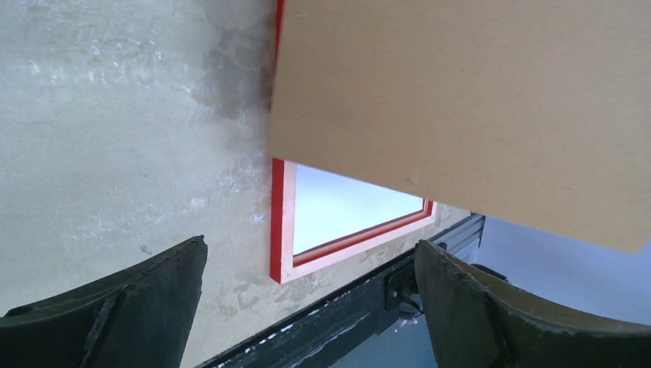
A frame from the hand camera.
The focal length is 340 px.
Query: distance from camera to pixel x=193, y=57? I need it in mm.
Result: about 273 mm
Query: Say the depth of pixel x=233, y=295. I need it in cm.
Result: about 35.4 cm
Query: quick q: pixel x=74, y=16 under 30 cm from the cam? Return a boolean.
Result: true
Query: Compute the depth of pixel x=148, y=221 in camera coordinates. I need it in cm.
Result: about 27.7 cm
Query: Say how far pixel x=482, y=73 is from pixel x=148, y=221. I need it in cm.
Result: about 27.2 cm
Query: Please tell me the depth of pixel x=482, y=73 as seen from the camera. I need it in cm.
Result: about 22.0 cm
